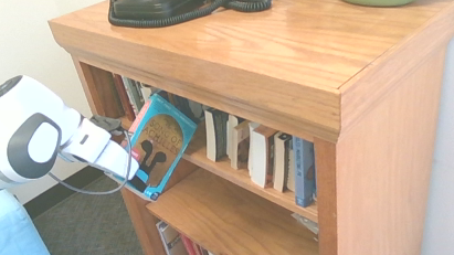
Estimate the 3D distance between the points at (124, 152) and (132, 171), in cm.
3.9
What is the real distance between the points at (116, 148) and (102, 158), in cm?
3.1
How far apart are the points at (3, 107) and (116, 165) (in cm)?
20.5
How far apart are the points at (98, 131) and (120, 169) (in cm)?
7.8
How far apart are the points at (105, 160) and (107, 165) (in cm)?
0.9
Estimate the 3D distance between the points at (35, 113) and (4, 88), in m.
0.062
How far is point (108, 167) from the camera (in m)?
0.776
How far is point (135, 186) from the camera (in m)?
0.914
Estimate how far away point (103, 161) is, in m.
0.773
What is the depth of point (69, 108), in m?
0.783
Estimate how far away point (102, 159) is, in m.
0.774
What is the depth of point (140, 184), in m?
0.926
